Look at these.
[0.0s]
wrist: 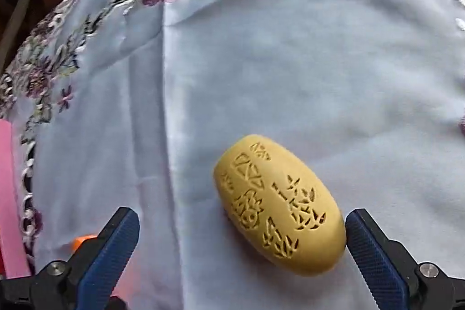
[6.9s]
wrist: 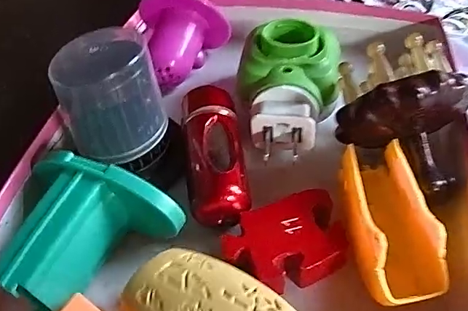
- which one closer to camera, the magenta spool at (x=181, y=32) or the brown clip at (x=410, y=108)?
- The brown clip is nearer the lens.
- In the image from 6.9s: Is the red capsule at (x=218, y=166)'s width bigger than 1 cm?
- Yes.
